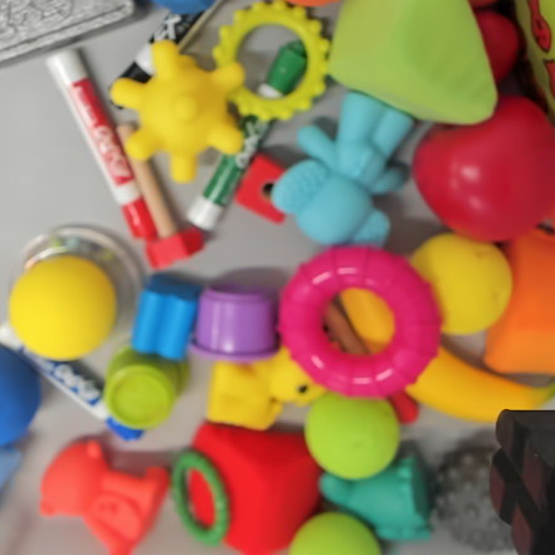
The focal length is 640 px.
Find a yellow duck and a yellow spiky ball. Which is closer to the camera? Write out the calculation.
Yellow duck: at (259, 389), depth: about 41.3 cm
Yellow spiky ball: at (178, 105), depth: about 32.8 cm
Compare the depths: 32.8 < 41.3
Answer: yellow spiky ball
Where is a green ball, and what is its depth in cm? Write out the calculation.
Pixel: (351, 436)
Edges: (305, 431), (397, 443)
Size in pixels = sqrt((397 - 305)^2 + (443 - 431)^2) = 93 px
Real size: about 5.9 cm
Distance = focal length * real size / size in pixels = 640 * 5.9 / 93 = 40.6 cm
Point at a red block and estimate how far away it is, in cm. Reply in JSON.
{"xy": [259, 481], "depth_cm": 41.8}
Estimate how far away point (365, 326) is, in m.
0.399
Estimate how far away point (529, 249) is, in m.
0.395
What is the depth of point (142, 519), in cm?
43.8
